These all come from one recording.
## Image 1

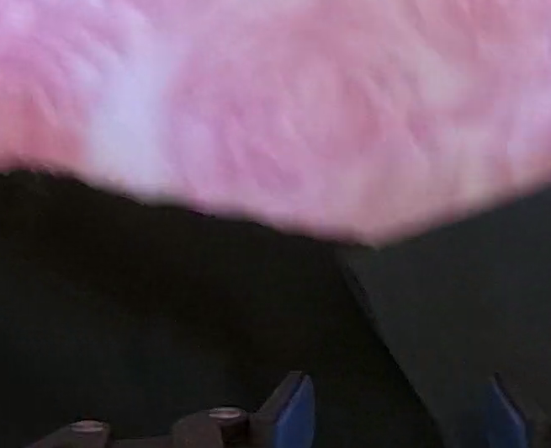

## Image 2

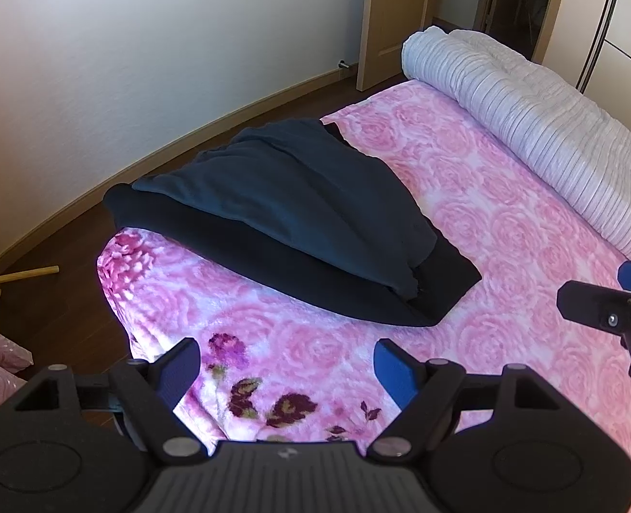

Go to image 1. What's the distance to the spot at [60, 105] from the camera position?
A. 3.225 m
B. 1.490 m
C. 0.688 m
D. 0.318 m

D.

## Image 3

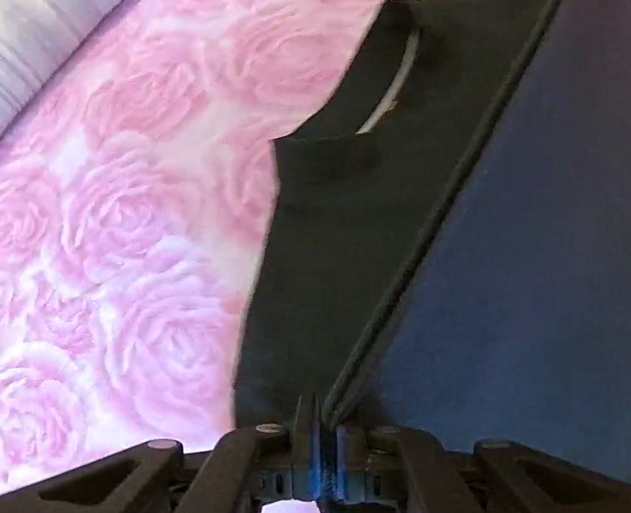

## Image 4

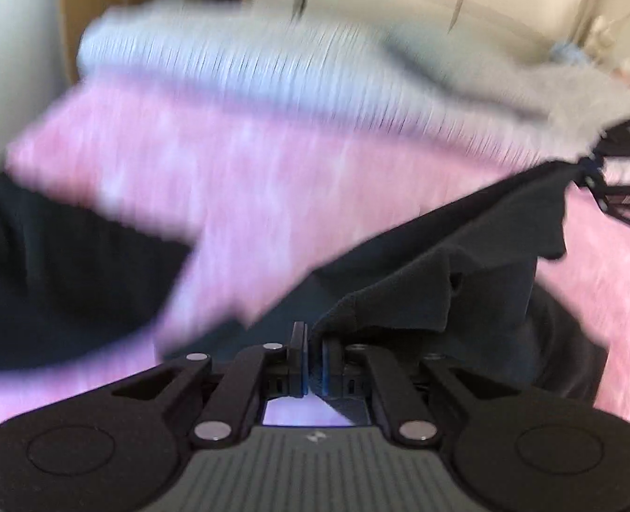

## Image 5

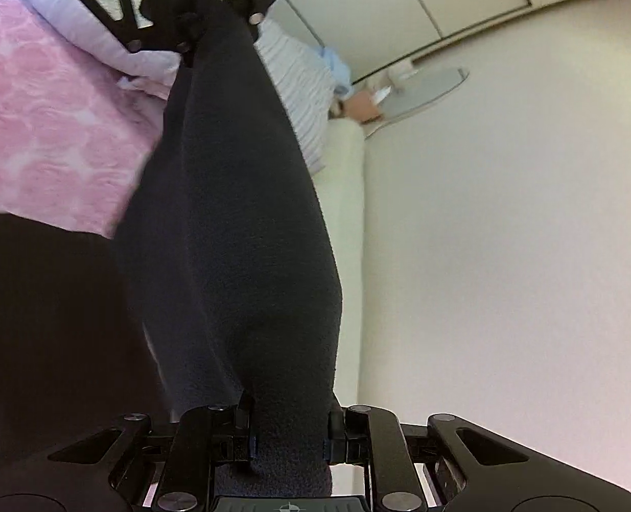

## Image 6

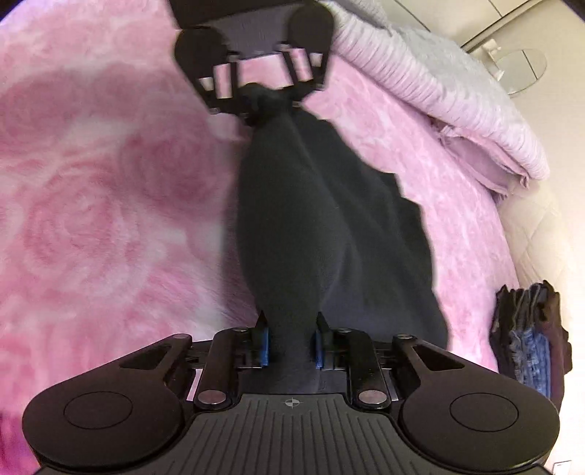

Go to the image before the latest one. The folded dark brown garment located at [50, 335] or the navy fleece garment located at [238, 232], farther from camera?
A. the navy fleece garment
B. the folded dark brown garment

B.

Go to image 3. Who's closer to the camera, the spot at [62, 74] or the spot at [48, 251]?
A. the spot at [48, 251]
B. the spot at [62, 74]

A.

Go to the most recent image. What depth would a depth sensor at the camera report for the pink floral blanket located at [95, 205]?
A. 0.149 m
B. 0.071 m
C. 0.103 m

A.

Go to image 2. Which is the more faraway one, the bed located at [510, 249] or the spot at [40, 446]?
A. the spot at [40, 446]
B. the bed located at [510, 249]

B.

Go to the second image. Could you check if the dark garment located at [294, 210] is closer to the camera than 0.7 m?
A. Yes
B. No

A.

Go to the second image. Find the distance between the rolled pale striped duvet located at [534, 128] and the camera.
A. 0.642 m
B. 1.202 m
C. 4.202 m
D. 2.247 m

A.

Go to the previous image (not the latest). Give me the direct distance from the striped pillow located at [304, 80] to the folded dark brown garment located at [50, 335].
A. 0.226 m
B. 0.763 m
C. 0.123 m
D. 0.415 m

B.

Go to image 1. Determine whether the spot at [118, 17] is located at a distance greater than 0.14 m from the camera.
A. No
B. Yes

B.

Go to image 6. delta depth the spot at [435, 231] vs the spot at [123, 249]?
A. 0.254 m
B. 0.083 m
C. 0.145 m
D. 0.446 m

A.

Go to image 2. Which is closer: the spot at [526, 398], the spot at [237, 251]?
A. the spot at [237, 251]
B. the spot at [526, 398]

B.

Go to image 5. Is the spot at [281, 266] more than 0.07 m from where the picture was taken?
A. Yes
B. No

A.

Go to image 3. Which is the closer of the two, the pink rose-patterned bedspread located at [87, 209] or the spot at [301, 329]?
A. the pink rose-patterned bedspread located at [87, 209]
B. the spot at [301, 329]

B.

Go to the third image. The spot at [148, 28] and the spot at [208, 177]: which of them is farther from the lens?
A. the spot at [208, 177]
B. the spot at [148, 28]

B.

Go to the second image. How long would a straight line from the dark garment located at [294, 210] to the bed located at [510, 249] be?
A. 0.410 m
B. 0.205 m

A.

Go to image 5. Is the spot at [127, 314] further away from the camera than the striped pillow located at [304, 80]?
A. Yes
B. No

B.

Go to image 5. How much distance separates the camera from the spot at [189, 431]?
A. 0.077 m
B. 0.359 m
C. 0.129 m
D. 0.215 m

A.

